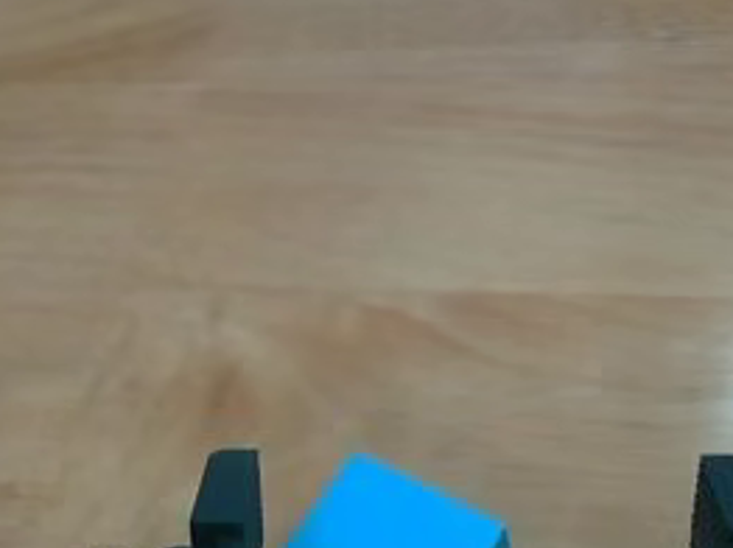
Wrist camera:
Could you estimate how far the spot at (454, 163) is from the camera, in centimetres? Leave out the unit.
27.4
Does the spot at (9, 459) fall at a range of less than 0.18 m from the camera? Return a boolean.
false
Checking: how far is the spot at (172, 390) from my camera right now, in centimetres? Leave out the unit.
24.4
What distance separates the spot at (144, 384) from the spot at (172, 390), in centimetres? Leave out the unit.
0.7
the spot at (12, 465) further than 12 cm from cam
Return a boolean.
true
